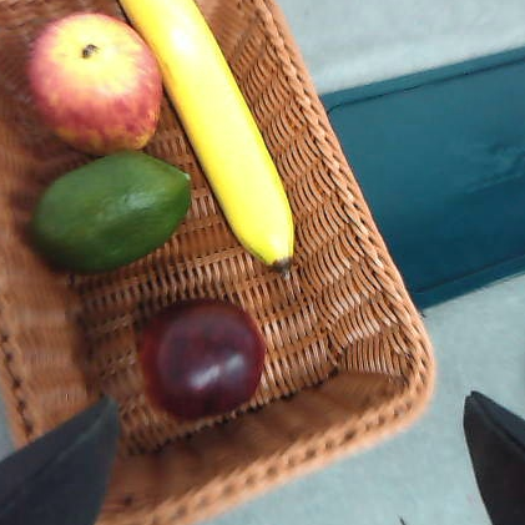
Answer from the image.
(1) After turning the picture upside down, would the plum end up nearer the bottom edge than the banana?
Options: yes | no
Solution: no
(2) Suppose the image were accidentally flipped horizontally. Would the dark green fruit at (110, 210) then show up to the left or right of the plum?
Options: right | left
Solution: right
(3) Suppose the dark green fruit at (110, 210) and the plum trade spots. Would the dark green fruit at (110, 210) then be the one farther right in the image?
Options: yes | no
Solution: yes
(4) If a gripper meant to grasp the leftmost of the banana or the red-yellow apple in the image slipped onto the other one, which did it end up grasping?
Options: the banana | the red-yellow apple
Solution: the banana
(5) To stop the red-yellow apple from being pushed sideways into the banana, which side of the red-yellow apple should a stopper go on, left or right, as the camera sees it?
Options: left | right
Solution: right
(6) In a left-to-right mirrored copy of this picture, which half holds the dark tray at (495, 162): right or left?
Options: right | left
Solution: left
